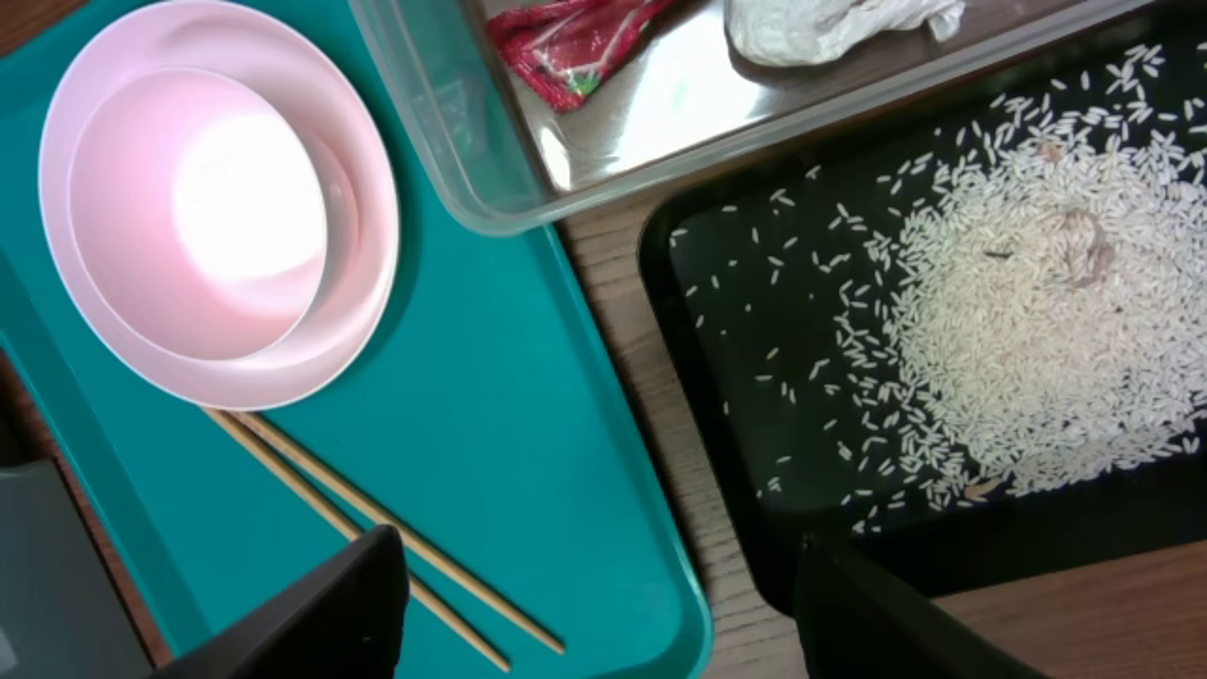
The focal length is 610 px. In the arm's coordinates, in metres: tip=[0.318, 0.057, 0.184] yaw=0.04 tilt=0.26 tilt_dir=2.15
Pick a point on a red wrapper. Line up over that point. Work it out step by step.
Red wrapper: pixel (562, 40)
Spot straight below the gripper: (657, 329)
Gap right in the image ≈ -0.040 m
Gap up in the image ≈ 0.121 m
Image right, in the arm's axes = (cos(yaw), sin(yaw)) = (cos(0.04), sin(0.04)) = (0.999, 0.040)
Image up, in the arm's axes = (-sin(yaw), cos(yaw)) = (-0.040, 0.999)
Move = gap right × image right + gap up × image up = -0.040 × (0.999, 0.040) + 0.121 × (-0.040, 0.999) = (-0.045, 0.119) m
Target = tip + move = (0.318, 0.057) + (-0.045, 0.119) = (0.273, 0.176) m
Distance to move = √((-0.045)² + 0.119²) = 0.127 m
Already lined up (within 0.02 m)? 0.127 ≥ 0.02, so no
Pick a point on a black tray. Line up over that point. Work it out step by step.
Black tray: pixel (1134, 512)
Spot straight below the gripper: (657, 329)
Gap right in the image ≈ 0.197 m
Gap up in the image ≈ -0.066 m
Image right, in the arm's axes = (cos(yaw), sin(yaw)) = (cos(0.04), sin(0.04)) = (0.999, 0.040)
Image up, in the arm's axes = (-sin(yaw), cos(yaw)) = (-0.040, 0.999)
Move = gap right × image right + gap up × image up = 0.197 × (0.999, 0.040) + (-0.066) × (-0.040, 0.999) = (0.199, -0.058) m
Target = tip + move = (0.318, 0.057) + (0.199, -0.058) = (0.517, -0.001) m
Distance to move = √(0.199² + (-0.058)²) = 0.207 m
Already lined up (within 0.02 m)? 0.207 ≥ 0.02, so no
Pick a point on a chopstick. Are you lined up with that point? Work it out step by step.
Chopstick: pixel (223, 417)
Spot straight below the gripper: (657, 329)
Gap right in the image ≈ -0.227 m
Gap up in the image ≈ -0.054 m
Image right, in the arm's axes = (cos(yaw), sin(yaw)) = (cos(0.04), sin(0.04)) = (0.999, 0.040)
Image up, in the arm's axes = (-sin(yaw), cos(yaw)) = (-0.040, 0.999)
Move = gap right × image right + gap up × image up = -0.227 × (0.999, 0.040) + (-0.054) × (-0.040, 0.999) = (-0.225, -0.063) m
Target = tip + move = (0.318, 0.057) + (-0.225, -0.063) = (0.093, -0.006) m
Distance to move = √((-0.225)² + (-0.063)²) = 0.234 m
Lined up (within 0.02 m)? 0.234 ≥ 0.02, so no
